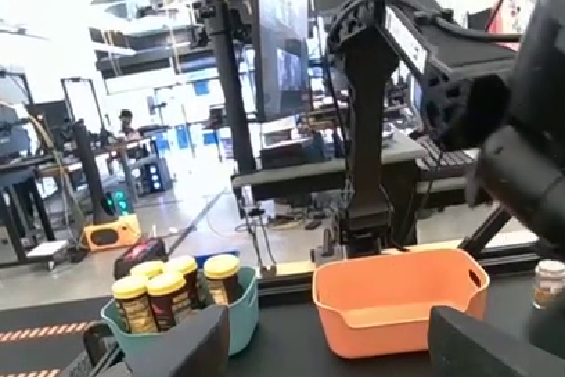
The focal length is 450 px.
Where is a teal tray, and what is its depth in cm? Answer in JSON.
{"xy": [244, 309], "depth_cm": 60.2}
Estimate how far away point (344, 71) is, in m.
0.51
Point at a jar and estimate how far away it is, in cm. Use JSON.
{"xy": [129, 288], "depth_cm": 59.9}
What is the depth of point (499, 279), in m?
0.69
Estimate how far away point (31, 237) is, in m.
4.13
